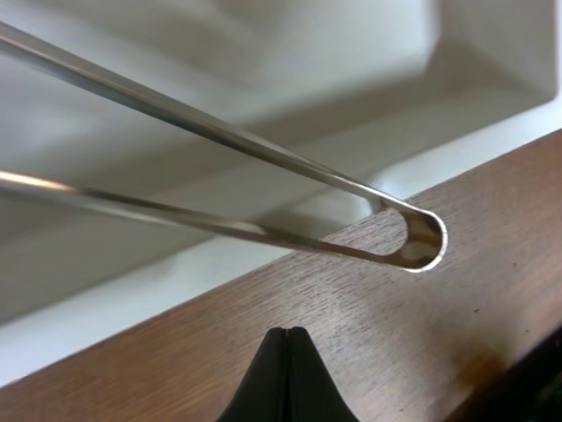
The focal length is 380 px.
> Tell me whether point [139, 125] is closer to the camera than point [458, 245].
Yes
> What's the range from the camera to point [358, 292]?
Around 21.5 centimeters
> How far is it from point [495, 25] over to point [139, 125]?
Around 17.9 centimeters
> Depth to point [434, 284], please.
Around 24.2 centimeters
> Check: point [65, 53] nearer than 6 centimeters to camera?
No
